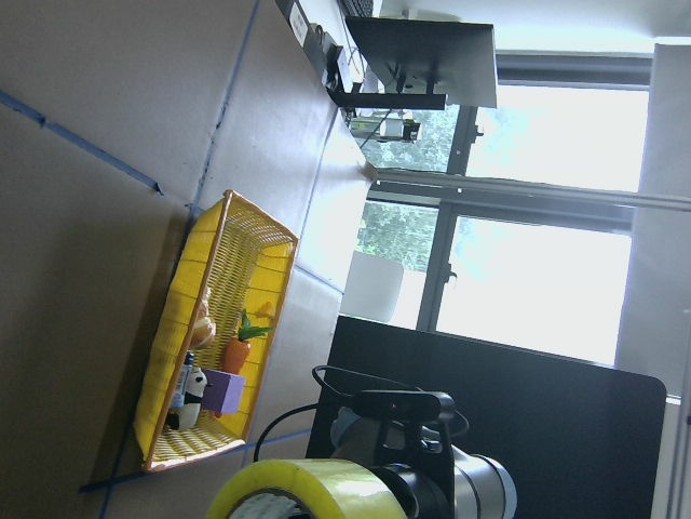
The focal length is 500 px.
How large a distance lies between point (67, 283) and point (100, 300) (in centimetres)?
5.7

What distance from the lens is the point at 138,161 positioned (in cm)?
64.9

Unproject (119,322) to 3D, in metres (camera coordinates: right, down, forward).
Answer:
(-0.298, 0.079, 0.660)

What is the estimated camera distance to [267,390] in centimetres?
103.2

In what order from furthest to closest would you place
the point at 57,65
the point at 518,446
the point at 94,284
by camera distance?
1. the point at 518,446
2. the point at 94,284
3. the point at 57,65

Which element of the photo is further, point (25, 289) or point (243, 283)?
point (243, 283)

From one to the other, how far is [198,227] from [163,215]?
5.8cm

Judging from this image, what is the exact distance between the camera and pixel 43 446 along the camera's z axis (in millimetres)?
573

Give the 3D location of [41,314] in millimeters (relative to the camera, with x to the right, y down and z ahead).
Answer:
(-337, 57, 554)

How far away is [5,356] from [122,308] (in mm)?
159

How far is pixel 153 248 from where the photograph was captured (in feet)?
2.290

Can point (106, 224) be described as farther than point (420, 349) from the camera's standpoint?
No

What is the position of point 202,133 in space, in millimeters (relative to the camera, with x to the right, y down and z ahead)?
(-217, -195, 761)

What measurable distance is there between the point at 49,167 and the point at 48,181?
15 mm

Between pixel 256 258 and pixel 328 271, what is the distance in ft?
1.123

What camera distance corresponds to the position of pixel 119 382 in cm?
67.1

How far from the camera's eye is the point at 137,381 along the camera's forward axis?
701mm

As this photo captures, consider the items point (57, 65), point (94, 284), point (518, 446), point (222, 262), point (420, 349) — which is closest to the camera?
point (57, 65)

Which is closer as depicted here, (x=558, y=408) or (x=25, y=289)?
(x=25, y=289)

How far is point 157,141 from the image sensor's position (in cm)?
67.5

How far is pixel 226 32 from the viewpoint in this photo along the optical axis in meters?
0.780

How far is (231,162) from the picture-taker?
83.3 cm

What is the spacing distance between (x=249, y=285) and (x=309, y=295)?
25.0cm
